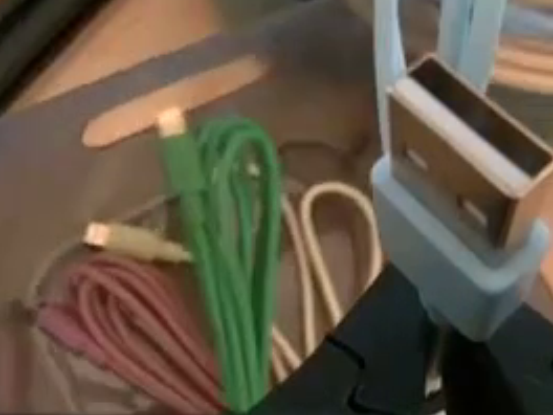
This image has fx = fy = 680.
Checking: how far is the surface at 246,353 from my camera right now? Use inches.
7.3
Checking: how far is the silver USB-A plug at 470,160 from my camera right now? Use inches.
2.5
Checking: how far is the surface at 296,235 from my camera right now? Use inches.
9.3
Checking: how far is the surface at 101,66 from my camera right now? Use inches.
9.8
